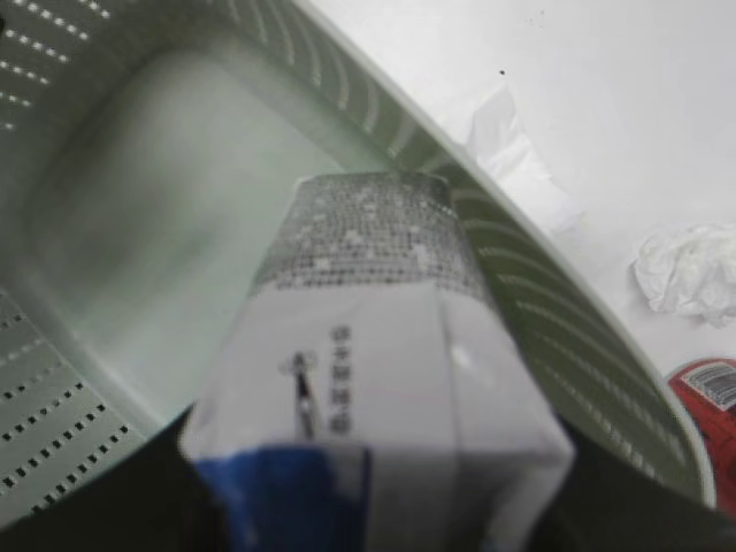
**How far off is the spot at (263, 148) from the spot at (585, 507)?
(A) 0.12 m (B) 0.06 m (C) 0.38 m (D) 0.21 m**
(D) 0.21 m

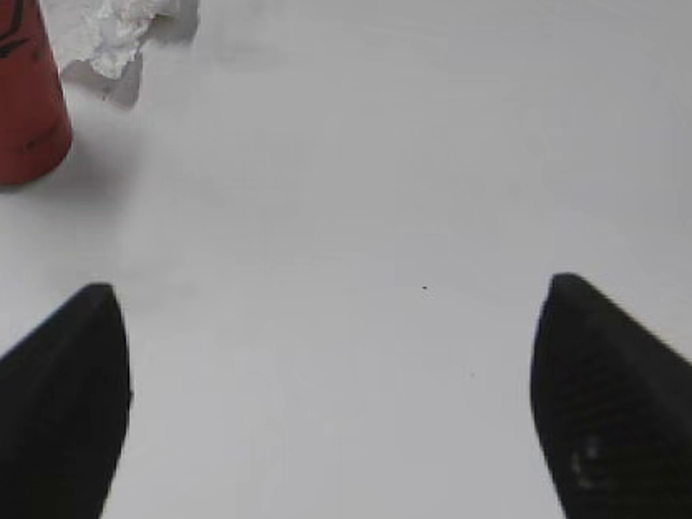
**How far off is the spot at (249, 453) from the spot at (155, 62)?
(A) 0.39 m (B) 0.22 m**
(B) 0.22 m

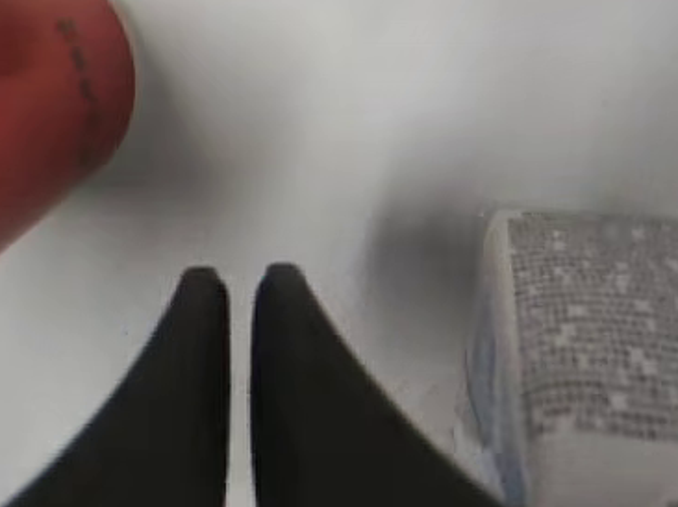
**How far off is the spot at (467, 56) from the spot at (162, 354)?
(A) 0.04 m (B) 0.06 m (C) 0.10 m (D) 0.17 m**
(C) 0.10 m

